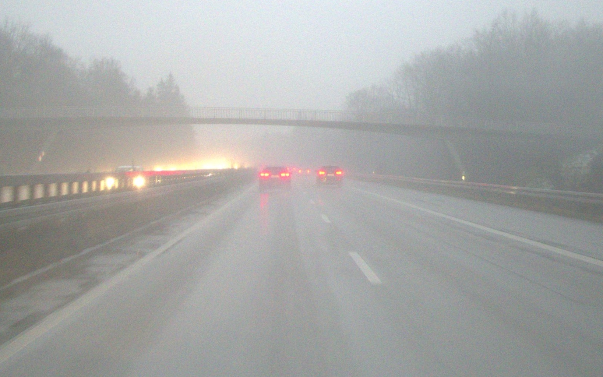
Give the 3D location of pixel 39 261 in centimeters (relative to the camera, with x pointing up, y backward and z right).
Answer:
(-101, -1753, -363)

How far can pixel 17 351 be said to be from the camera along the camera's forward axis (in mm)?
10278

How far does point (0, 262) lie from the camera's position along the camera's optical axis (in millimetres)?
16178

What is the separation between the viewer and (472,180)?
6707 centimetres

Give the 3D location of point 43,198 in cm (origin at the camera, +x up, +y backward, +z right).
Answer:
(-18, -2257, -461)

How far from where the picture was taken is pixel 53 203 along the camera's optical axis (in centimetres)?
2380

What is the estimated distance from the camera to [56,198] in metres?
24.0

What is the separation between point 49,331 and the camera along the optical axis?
11.6 meters

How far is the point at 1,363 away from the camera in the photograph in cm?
971

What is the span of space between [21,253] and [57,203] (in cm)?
578

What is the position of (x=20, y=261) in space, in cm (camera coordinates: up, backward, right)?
(-99, -1703, -379)

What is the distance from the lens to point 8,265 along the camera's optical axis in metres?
16.1

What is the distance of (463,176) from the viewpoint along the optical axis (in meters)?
67.2
